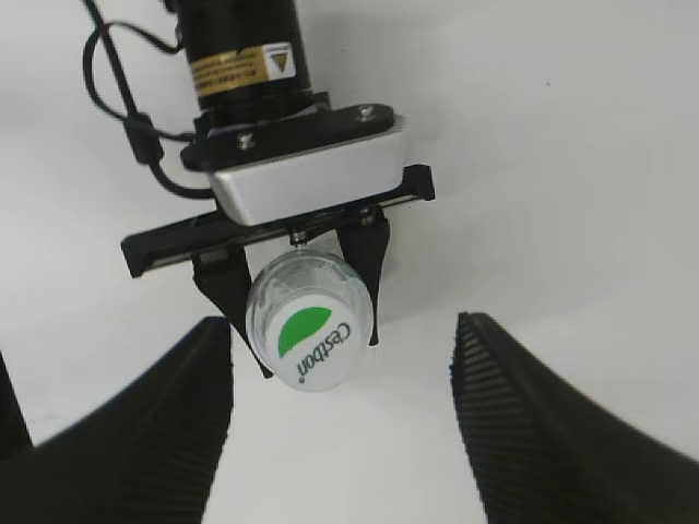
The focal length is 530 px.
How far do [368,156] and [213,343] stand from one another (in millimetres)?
109

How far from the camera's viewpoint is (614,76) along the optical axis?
0.353 m

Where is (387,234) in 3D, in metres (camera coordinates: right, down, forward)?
(0.018, -0.004, 0.274)

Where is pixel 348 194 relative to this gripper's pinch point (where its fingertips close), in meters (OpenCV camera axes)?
(0.000, -0.043, 0.076)

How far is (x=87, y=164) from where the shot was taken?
1.093 feet

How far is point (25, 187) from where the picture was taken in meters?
0.332

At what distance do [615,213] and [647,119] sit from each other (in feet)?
0.212

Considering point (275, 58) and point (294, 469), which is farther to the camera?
point (294, 469)

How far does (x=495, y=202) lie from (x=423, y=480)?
0.187 metres

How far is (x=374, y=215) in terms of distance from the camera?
0.274 m

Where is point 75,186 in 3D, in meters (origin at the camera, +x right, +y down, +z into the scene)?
(-0.171, -0.034, 0.333)

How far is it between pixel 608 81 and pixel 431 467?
0.277 m

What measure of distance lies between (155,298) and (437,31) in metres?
0.247

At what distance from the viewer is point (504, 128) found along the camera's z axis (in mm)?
349

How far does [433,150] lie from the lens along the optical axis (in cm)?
34.7

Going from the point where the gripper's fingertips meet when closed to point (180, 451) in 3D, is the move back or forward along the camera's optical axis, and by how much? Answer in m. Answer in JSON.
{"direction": "back", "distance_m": 0.037}

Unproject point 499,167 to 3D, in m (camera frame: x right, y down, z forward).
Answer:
(0.096, -0.048, 0.350)

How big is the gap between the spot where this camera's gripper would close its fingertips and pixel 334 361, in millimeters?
50

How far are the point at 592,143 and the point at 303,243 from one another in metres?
0.216

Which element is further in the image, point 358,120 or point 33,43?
point 33,43

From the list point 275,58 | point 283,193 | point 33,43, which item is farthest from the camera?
point 33,43

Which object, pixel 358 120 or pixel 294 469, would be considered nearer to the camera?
pixel 358 120

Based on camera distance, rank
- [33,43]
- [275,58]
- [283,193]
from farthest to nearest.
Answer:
[33,43] > [275,58] > [283,193]

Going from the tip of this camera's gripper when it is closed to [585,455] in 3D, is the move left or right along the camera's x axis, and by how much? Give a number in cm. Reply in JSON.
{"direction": "right", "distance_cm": 3.1}

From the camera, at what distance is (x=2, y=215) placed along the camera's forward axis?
1.089 feet

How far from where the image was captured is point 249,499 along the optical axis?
0.345 m

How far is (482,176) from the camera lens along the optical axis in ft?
1.145
